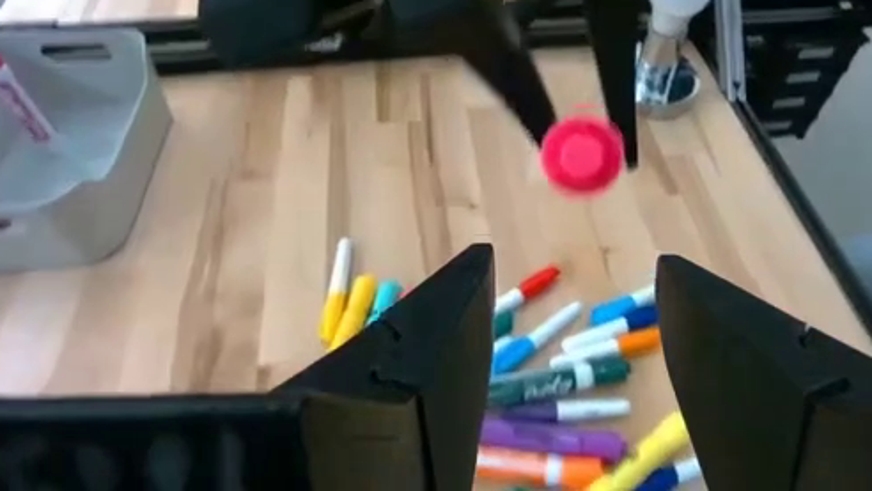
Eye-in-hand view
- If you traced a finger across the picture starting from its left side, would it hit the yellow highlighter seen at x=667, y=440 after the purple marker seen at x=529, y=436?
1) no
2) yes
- 2) yes
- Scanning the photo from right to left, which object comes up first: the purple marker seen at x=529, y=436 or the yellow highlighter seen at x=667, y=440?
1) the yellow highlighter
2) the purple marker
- 1) the yellow highlighter
